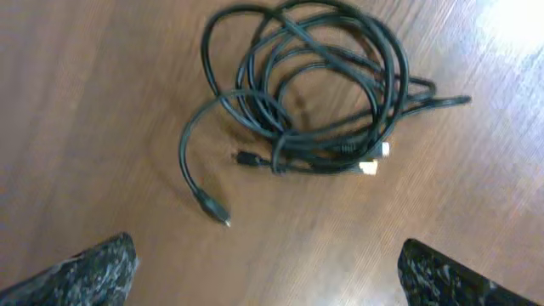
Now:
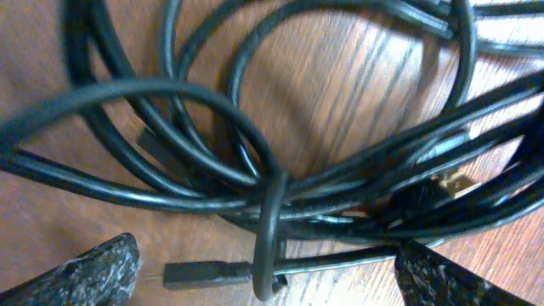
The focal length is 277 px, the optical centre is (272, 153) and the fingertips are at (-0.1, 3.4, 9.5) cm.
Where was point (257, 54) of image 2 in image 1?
[293, 82]
